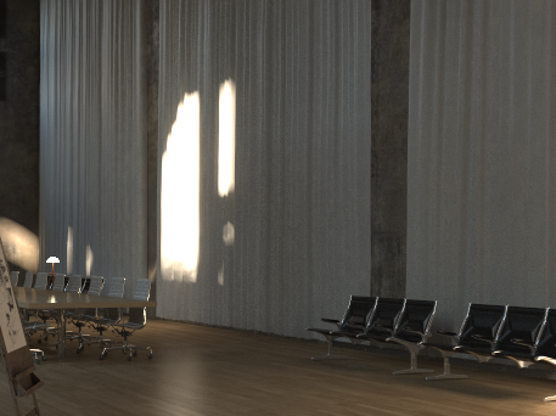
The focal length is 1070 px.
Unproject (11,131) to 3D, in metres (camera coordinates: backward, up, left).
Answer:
(-29.81, 2.14, 7.50)

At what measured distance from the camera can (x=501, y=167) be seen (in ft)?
41.2

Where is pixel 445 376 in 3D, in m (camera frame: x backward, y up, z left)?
(-11.63, -1.83, -1.81)

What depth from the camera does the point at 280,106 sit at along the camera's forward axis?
17237 millimetres

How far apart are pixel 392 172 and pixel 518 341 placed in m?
4.65

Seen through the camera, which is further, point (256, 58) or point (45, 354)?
point (256, 58)

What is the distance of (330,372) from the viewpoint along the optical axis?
1218cm

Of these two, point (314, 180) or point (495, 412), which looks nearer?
point (495, 412)

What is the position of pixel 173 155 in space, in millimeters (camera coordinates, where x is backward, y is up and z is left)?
(-21015, 1034, 2063)

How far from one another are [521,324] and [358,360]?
3.10 m

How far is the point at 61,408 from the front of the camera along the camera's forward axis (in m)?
9.02

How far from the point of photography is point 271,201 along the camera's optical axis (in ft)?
57.5

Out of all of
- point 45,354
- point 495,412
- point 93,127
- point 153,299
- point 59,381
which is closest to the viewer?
point 495,412

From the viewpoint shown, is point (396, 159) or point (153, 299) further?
point (153, 299)

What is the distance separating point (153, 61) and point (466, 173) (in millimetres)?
10919

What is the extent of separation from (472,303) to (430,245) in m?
1.16

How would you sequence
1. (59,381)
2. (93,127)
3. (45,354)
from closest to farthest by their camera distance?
(59,381), (45,354), (93,127)

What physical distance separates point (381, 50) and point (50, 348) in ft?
20.4

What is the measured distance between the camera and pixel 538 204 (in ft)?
39.5

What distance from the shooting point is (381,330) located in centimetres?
1304

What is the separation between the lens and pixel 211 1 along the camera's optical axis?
771 inches

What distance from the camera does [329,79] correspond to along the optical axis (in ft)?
52.3

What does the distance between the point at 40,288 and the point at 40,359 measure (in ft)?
14.7
